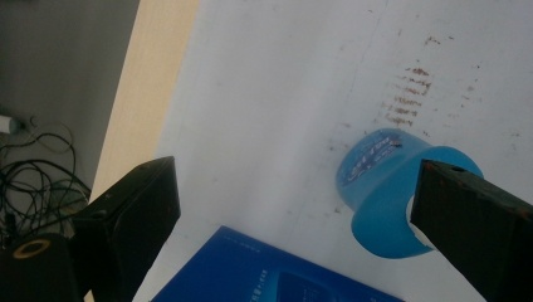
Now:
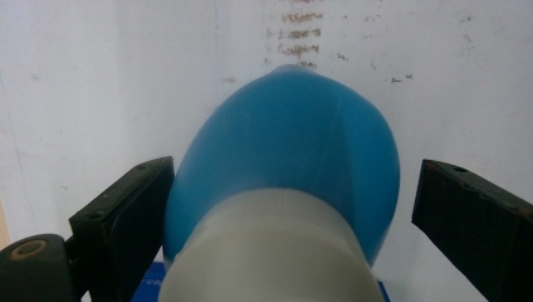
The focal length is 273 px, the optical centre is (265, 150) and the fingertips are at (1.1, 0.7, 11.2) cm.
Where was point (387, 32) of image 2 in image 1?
[461, 127]
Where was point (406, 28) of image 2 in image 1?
[474, 128]
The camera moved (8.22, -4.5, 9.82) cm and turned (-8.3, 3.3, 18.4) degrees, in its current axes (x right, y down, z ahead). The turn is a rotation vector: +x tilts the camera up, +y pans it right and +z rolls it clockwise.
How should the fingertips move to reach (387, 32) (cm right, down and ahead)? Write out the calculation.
In image 1: (461, 127)
Lens distortion: small
With the camera's turn undone = (461, 127) rotated by (8.3, -3.3, -18.4) degrees = (422, 30)
Disparity in x = 422 − 387 = 35 px
Pixels from centre = 422 − 265 = 157 px
Depth = (focal length × move right − pixels from centre × move ahead) / disparity = (273 × 8.22 − 157 × 9.82) / 35 = (2244.06 − 1541.74) / 35 = 702.32 / 35 = 20.1 cm
Right of the camera ≈ 9.1 cm
Down from the camera ≈ -8.8 cm
Offset = (right, down, depth) − fingertips = (9.1, -8.8, 20.1) − (1.1, 0.7, 11.2) = (8.0, -9.5, 8.9) cm
If I closed now, would that point be between the fingertips? no
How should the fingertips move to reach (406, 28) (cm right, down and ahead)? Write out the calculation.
In image 1: (474, 128)
Lens distortion: small
With the camera's turn undone = (474, 128) rotated by (8.3, -3.3, -18.4) degrees = (434, 27)
Disparity in x = 434 − 406 = 28 px
Pixels from centre = 434 − 265 = 169 px
Depth = (focal length × move right − pixels from centre × move ahead) / disparity = (273 × 8.22 − 169 × 9.82) / 28 = (2244.06 − 1659.58) / 28 = 584.48 / 28 = 20.9 cm
Right of the camera ≈ 10.9 cm
Down from the camera ≈ -9.5 cm
Offset = (right, down, depth) − fingertips = (10.9, -9.5, 20.9) − (1.1, 0.7, 11.2) = (9.8, -10.2, 9.7) cm
If I closed now, would that point be between the fingertips? no
